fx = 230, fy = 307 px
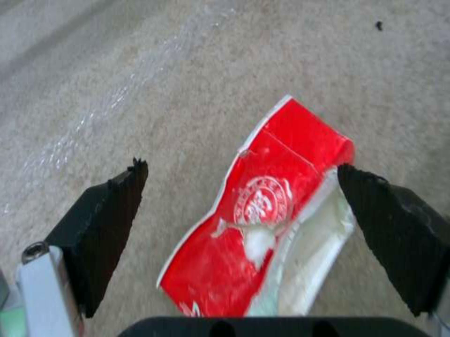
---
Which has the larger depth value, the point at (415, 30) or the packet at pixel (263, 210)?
The point at (415, 30).
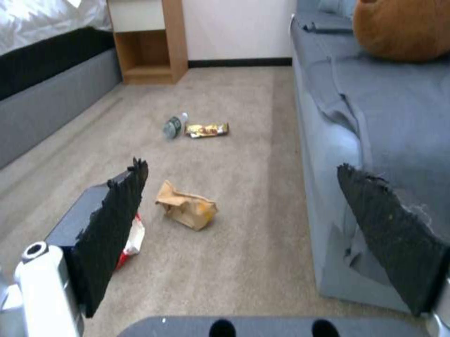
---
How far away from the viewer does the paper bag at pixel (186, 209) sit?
663 mm.
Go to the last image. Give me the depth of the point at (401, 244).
83 mm.
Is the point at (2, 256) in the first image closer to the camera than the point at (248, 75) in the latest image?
Yes.
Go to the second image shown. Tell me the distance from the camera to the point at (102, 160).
976 mm.
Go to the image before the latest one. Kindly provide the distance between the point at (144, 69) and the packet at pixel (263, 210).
235 mm.
